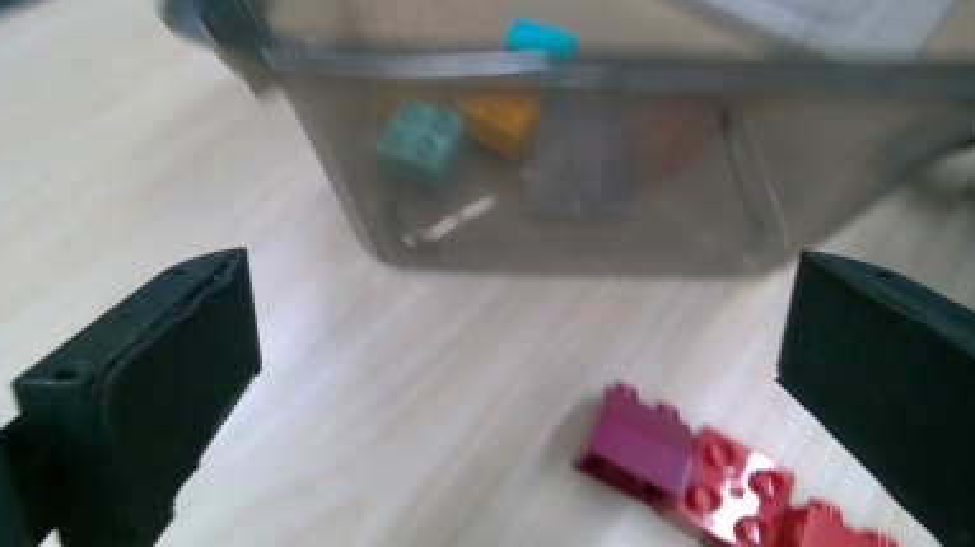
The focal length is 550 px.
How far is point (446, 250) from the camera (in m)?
0.225
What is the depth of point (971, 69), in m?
0.124
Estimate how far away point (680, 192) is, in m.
0.179
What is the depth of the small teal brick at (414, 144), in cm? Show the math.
Real span ≈ 2.3 cm
Edges: (383, 135), (458, 157)
Apparent span = √((458 − 383)² + (157 − 135)²) = 78 px
Distance = focal length × real span / apparent span = 550 × 2.3 / 78 = 16.2 cm
